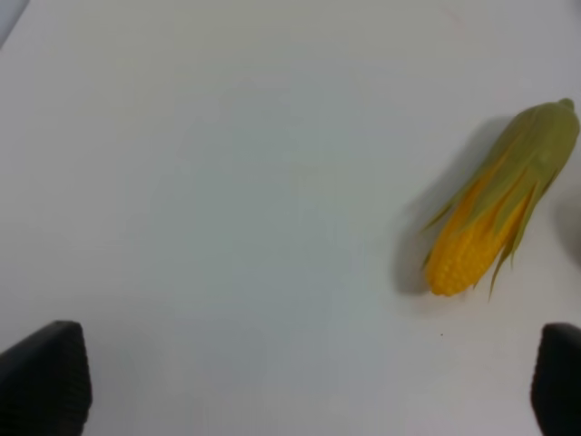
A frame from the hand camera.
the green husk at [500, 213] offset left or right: 0.137 m right
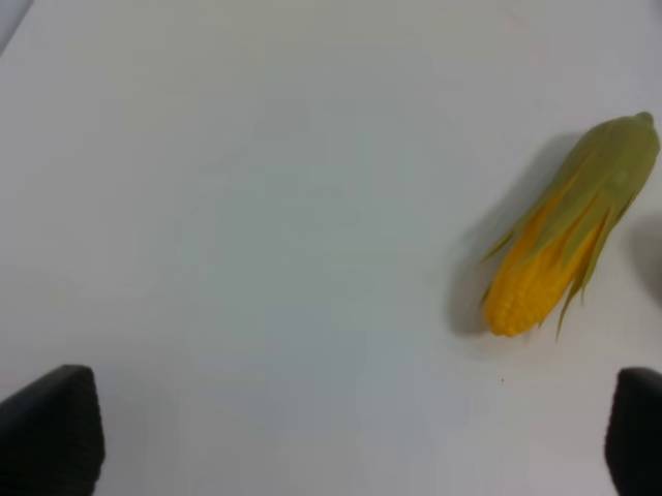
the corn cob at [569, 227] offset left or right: 0.139 m right
